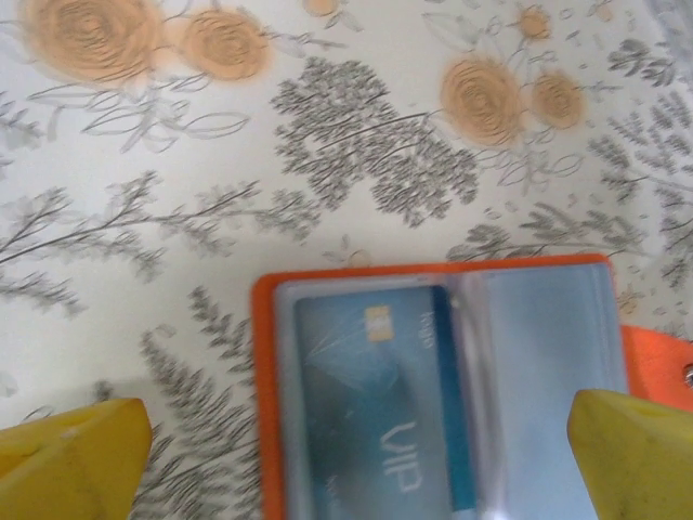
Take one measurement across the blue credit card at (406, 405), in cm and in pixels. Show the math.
Real span ≈ 5.4 cm
Endpoints: (305, 416), (463, 400)
Apparent span = √((463 - 305)² + (416 - 400)²) = 159 px
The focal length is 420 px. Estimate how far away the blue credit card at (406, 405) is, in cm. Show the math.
Depth = focal length · real span / apparent span = 420 · 5.4 / 159 = 14.3 cm
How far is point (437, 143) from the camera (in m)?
0.17
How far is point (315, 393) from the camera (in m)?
0.13
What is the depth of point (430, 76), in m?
0.17
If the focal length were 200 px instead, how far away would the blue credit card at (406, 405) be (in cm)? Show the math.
Depth = focal length · real span / apparent span = 200 · 5.4 / 159 = 6.8 cm
